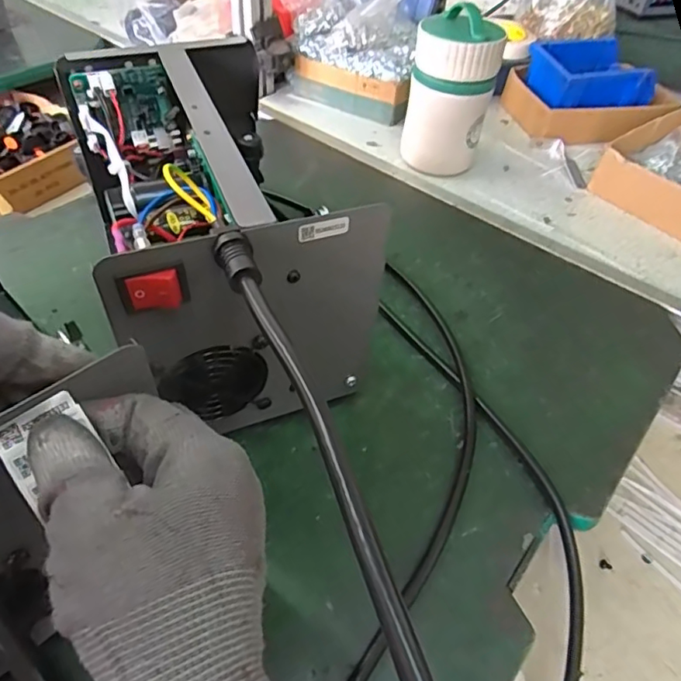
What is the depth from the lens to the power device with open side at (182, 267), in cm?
40.1
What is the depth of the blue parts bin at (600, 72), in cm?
73.8
